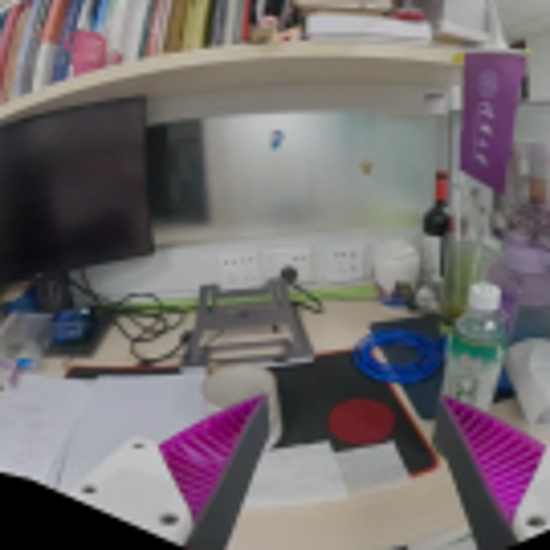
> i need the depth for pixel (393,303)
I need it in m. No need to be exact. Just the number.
0.71
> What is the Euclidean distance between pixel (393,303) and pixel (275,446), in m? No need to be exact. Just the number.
0.42
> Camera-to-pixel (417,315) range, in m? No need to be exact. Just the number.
0.69
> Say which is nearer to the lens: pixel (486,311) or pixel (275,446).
pixel (486,311)
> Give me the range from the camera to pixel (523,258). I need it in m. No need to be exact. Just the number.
0.37
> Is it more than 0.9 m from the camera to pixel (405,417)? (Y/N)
N
